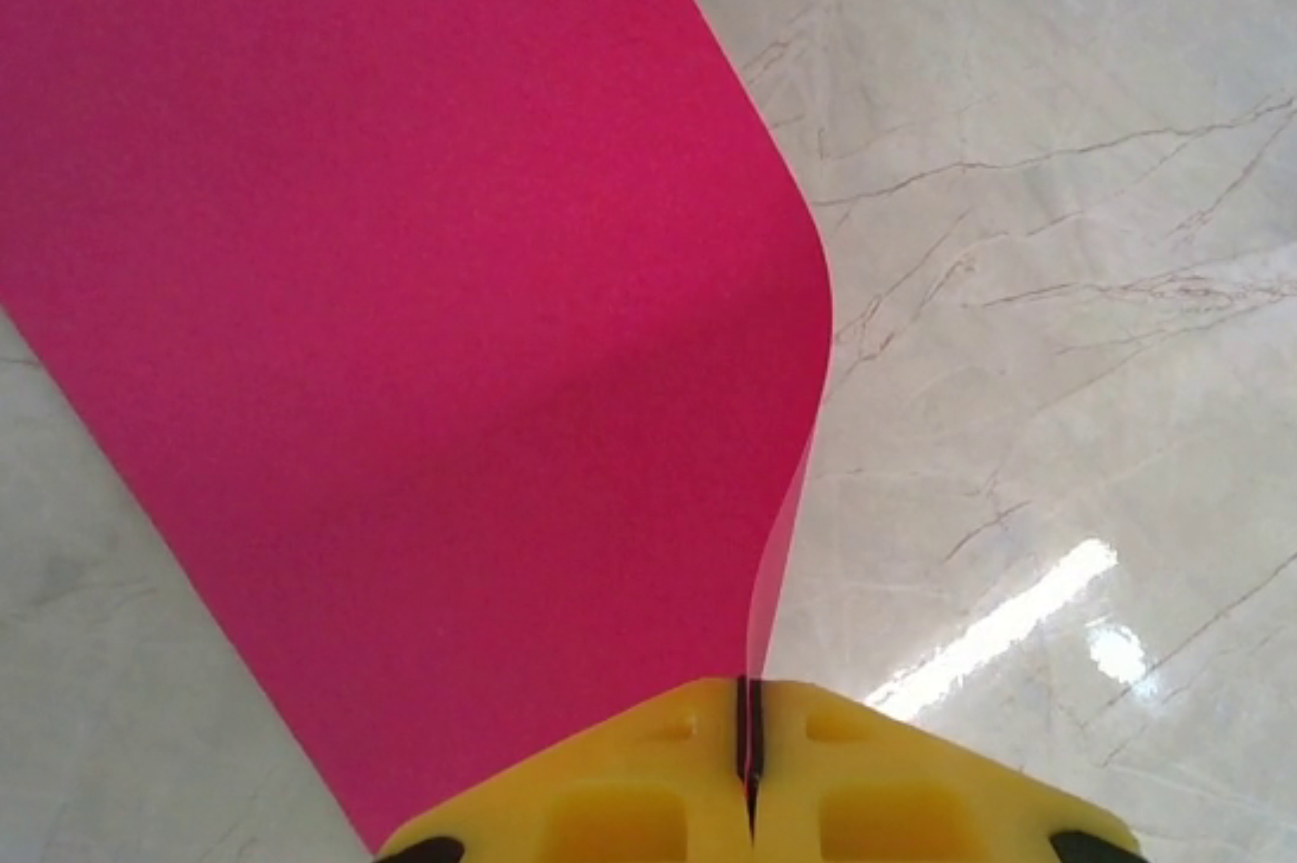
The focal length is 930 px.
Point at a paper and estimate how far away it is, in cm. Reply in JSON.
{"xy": [413, 254], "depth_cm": 13.5}
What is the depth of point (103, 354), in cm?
12.5
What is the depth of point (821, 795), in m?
0.069
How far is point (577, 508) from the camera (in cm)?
13.9
